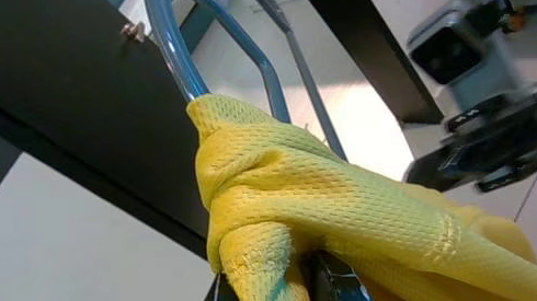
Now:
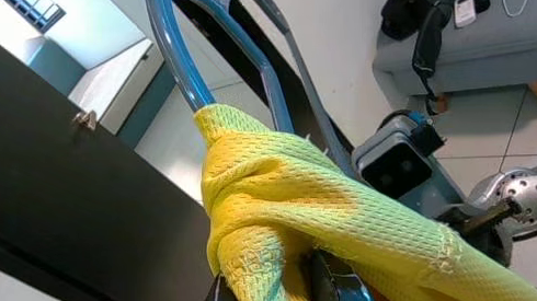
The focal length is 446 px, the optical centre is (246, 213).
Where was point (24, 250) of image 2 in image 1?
[77, 153]
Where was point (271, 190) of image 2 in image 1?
moved
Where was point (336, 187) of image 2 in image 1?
moved
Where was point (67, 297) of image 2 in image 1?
[117, 201]
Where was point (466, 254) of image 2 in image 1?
on the gripper
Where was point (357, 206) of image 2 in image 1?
moved
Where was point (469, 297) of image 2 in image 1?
on the gripper
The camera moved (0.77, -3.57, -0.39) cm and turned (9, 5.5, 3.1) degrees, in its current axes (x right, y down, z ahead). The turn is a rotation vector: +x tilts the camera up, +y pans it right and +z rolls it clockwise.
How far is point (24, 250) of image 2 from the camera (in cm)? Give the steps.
Match in image 1: (77, 153)
Lens distortion: small
With the camera's turn undone = (77, 153) rotated by (-9, -5.5, -3.1) degrees = (26, 233)
Parallax in y = 233 - 250 = -17 px
Pixels from centre = 233 - 213 = 20 px
Depth = (focal length × move down - pixels from centre × move ahead) / parallax = (446 × (-3.57) - 20 × (-0.39)) / (-17) = (-1592.22 - (-7.8)) / (-17) = -1584.42 / (-17) = 93.2 cm
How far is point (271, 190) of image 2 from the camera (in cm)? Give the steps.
Match in image 1: it moved, so can't triangulate
Depth ≈ 9.2 cm
